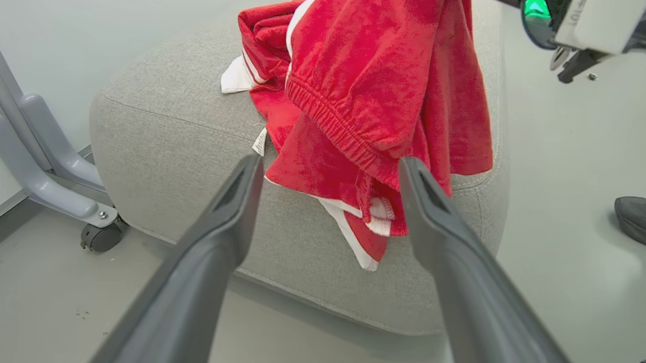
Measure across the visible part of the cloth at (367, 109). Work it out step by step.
Physical span ~ 16.3 cm
Edge pixels: (278, 155), (474, 56)
Span in pixels = sqrt((474 - 278)**2 + (155 - 56)**2) = 220 px
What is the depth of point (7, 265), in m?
0.583
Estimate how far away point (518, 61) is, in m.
1.297
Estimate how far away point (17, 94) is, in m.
0.576
